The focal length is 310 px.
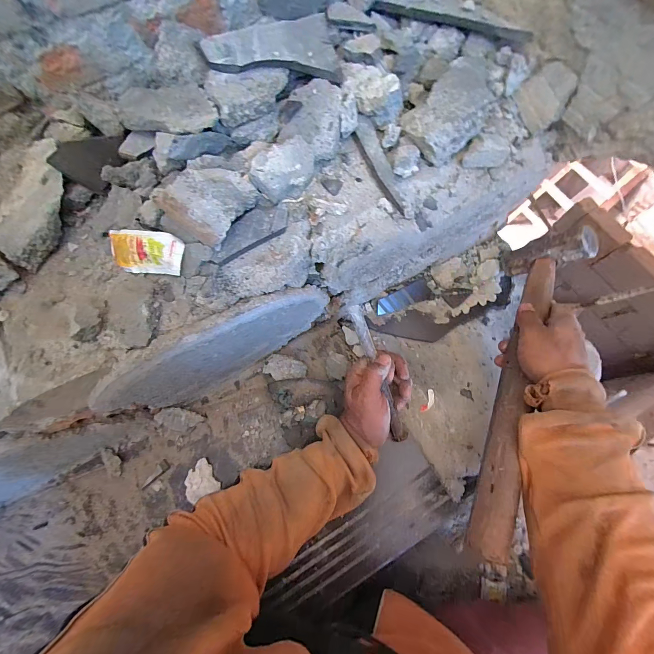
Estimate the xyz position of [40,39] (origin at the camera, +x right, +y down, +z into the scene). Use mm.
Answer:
(-262, -264, 285)

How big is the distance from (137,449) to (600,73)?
0.641 metres

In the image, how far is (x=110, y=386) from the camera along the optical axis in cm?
27.3

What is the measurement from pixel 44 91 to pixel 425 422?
0.569 m

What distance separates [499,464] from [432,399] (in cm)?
12.6

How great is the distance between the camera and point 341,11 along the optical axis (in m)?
0.344

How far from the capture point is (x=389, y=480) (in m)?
0.391

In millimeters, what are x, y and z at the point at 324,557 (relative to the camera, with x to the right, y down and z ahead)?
(-3, 272, 368)

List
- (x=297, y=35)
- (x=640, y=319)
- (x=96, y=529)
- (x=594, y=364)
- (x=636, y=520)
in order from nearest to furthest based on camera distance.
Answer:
(x=636, y=520)
(x=297, y=35)
(x=96, y=529)
(x=594, y=364)
(x=640, y=319)

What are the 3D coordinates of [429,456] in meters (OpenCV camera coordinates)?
(0.133, 0.168, 0.403)

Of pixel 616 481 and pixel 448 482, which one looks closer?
pixel 616 481

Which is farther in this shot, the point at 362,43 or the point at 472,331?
the point at 472,331

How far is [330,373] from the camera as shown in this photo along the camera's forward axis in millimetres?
421

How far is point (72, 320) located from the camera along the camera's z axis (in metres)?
0.258

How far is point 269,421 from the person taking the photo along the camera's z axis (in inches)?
16.33

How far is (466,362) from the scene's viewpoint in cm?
43.8

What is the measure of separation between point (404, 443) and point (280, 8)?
0.526m

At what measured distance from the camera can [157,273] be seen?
28.3 cm

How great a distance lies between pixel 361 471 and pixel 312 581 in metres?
0.148

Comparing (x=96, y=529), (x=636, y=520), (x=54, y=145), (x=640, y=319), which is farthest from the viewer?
(x=640, y=319)

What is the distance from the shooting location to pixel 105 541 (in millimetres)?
373

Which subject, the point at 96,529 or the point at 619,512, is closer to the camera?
the point at 619,512

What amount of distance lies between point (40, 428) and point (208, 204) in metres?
0.264
